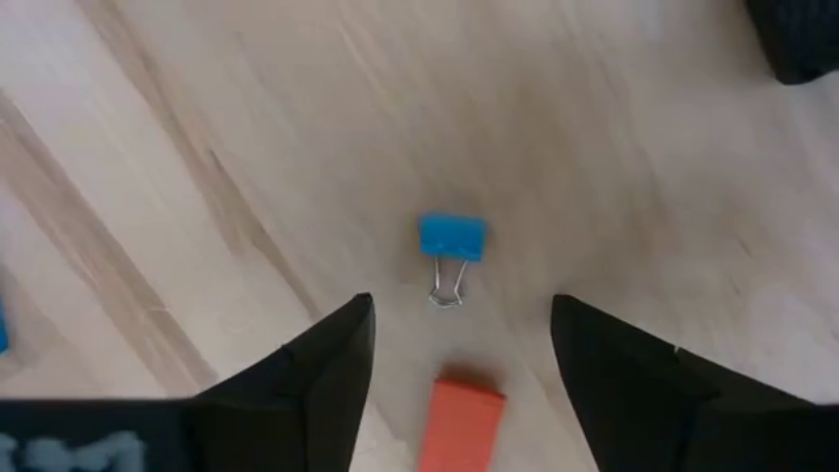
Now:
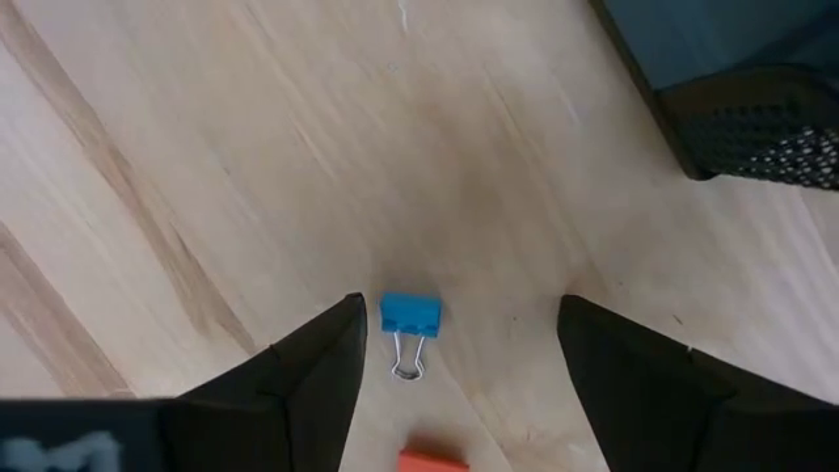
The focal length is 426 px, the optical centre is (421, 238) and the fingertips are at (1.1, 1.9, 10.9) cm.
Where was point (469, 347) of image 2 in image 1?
[513, 273]
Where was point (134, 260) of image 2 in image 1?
[169, 179]
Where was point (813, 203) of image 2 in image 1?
out of view
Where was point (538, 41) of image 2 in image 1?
out of view
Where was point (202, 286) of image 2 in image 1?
[237, 207]
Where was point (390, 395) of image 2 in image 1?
[425, 322]
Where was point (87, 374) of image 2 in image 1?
[126, 293]
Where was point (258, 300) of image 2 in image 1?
[295, 222]
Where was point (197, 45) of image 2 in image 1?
out of view
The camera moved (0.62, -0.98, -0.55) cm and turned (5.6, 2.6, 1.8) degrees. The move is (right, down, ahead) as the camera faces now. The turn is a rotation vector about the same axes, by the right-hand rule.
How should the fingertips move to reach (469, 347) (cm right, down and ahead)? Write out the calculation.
Same point in image 1: (513, 273)
Lens distortion: small
With the camera's turn undone = (513, 273) rotated by (-5.6, -2.6, -1.8) degrees = (496, 312)
Disparity in y = 312 − 347 = -35 px
Pixels from centre = 312 − 238 = 74 px
Depth = (focal length × move down − pixels from centre × move ahead) ÷ disparity = (426 × (-0.98) − 74 × (-0.55)) ÷ (-35) = (-417.48 − (-40.7)) ÷ (-35) = -376.78 ÷ (-35) = 10.8 cm
Right of the camera = (x − centre x) × depth ÷ focal length = (469 − 421) × 10.8 ÷ 426 = 1.2 cm
Down from the camera = (y − centre y) × depth ÷ focal length = (347 − 238) × 10.8 ÷ 426 = 2.8 cm
Offset = (right, down, depth) − fingertips = (1.2, 2.8, 10.8) − (1.1, 1.9, 10.9) = (0.1, 0.9, -0.1) cm
If I closed now, would that point be between the fingertips? yes
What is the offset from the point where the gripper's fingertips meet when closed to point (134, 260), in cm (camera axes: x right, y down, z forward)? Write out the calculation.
Same point in image 1: (169, 179)
Lens distortion: small
With the camera's turn undone = (169, 179) rotated by (-5.6, -2.6, -1.8) degrees = (143, 228)
Disparity in y = 228 − 260 = -32 px
Pixels from centre = 228 − 238 = -10 px
Depth = (focal length × move down − pixels from centre × move ahead) ÷ disparity = (426 × (-0.98) − (-10) × (-0.55)) ÷ (-32) = (-417.48 − 5.5) ÷ (-32) = -422.98 ÷ (-32) = 13.2 cm
Right of the camera = (x − centre x) × depth ÷ focal length = (134 − 421) × 13.2 ÷ 426 = -8.9 cm
Down from the camera = (y − centre y) × depth ÷ focal length = (260 − 238) × 13.2 ÷ 426 = 0.7 cm
Offset = (right, down, depth) − fingertips = (-8.9, 0.7, 13.2) − (1.1, 1.9, 10.9) = (-10.0, -1.2, 2.3) cm
If I closed now, would that point be between the fingertips? no
